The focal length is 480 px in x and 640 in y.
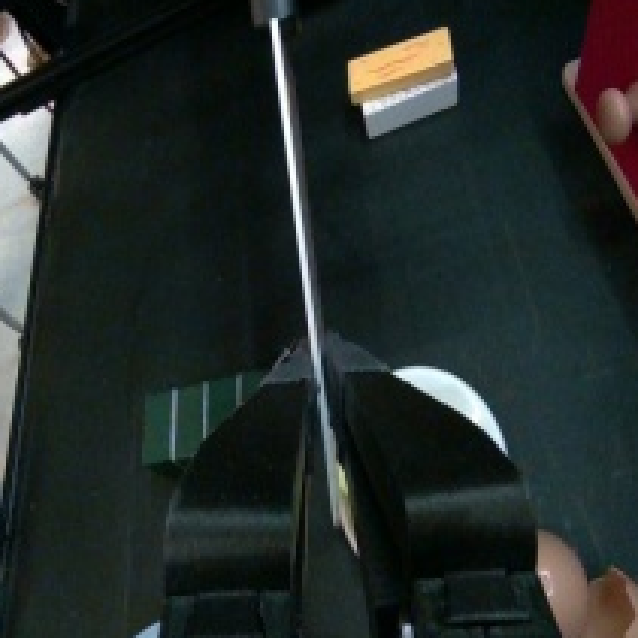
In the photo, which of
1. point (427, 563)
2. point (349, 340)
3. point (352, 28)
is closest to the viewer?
point (427, 563)

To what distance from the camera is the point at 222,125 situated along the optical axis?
0.44m

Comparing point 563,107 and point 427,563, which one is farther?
point 563,107

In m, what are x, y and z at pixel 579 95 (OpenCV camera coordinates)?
(0.176, -0.114, 0.328)

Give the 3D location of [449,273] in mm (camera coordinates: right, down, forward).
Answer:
(88, -23, 326)

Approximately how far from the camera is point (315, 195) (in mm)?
380

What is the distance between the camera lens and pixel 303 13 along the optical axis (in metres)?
0.46

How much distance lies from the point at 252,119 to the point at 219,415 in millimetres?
225

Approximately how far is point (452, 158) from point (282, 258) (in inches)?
5.44

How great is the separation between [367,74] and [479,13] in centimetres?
11.1

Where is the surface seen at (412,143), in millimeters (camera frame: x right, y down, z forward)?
(72, -102, 370)

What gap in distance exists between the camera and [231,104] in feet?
1.46

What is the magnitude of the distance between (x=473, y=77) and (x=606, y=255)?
146 millimetres

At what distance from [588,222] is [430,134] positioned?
0.393ft

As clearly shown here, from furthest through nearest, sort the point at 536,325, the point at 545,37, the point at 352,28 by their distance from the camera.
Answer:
1. the point at 352,28
2. the point at 545,37
3. the point at 536,325

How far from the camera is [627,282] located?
0.961 ft

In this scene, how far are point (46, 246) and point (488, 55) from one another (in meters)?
0.42

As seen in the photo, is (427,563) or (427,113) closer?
(427,563)

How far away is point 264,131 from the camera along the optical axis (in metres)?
0.42

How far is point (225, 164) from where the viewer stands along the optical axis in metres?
0.42

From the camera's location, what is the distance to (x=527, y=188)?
0.33m

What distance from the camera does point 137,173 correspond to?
45.0 cm

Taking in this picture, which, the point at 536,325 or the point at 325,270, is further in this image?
the point at 325,270
